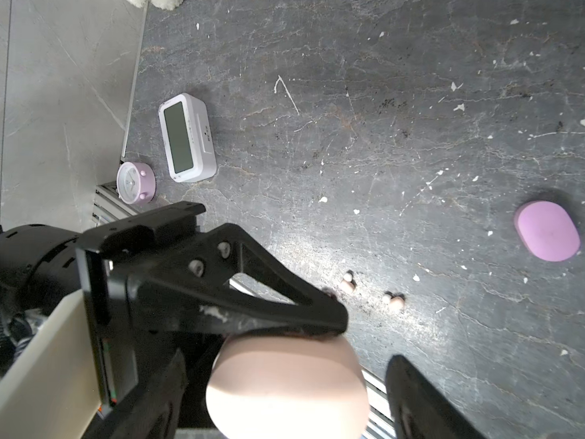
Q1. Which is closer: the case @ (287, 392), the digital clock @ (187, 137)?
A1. The case

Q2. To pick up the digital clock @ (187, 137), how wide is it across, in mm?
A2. 87 mm

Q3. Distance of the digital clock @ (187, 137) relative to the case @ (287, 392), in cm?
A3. 44.6 cm

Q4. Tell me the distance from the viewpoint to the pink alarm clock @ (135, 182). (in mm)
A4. 564 mm

